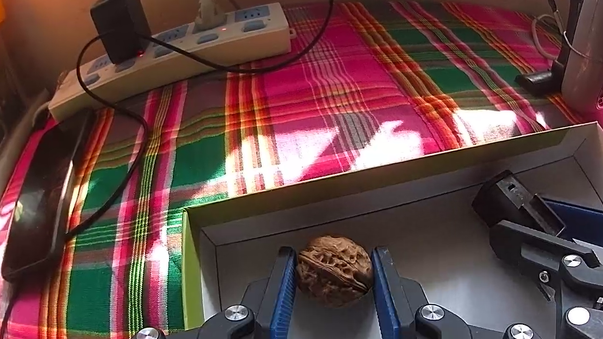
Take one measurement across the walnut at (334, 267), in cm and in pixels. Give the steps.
Actual size ≈ 2.7 cm
Edge pixels: (334, 235), (334, 307)
Size in the image = 307 - 235 = 72 px
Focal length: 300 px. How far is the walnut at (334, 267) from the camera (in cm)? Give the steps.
Distance from the camera = focal length · actual size / size in the image = 300 · 2.7 / 72 = 11.2 cm
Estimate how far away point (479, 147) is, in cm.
12.4
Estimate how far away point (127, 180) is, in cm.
16.0
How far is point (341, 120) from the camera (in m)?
0.18
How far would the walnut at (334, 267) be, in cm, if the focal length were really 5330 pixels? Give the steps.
Distance from the camera = focal length · actual size / size in the image = 5330 · 2.7 / 72 = 199.9 cm
